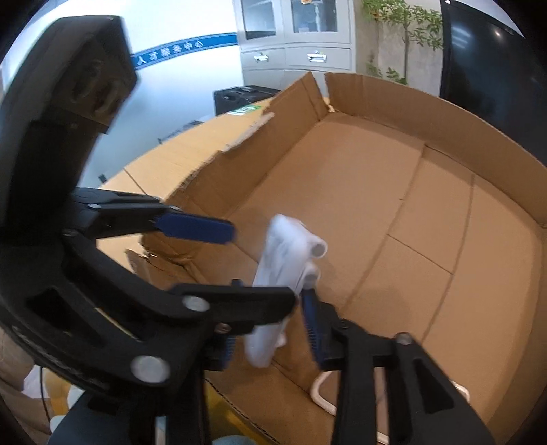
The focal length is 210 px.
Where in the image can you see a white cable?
[321,394]

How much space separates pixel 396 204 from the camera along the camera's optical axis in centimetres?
18.3

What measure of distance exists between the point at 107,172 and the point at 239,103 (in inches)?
37.35

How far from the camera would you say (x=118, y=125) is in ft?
2.823

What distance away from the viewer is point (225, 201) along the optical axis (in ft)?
0.706

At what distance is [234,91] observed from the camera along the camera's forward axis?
92.3 cm

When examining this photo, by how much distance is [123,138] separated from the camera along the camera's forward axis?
0.941m

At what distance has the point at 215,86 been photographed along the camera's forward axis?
3.540 feet

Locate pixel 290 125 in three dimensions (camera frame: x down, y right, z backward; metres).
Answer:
(-0.126, 0.022, -0.242)

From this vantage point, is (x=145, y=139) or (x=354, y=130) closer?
(x=354, y=130)

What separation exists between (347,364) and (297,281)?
50 millimetres

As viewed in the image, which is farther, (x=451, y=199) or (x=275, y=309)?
(x=451, y=199)

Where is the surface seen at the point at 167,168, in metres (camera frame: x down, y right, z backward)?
(-0.127, -0.230, -0.406)

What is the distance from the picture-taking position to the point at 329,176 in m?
0.220

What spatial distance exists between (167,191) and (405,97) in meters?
0.405

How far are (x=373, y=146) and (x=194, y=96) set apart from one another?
1.244 m

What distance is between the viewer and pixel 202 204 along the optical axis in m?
0.199

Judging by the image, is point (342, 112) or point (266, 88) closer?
point (342, 112)
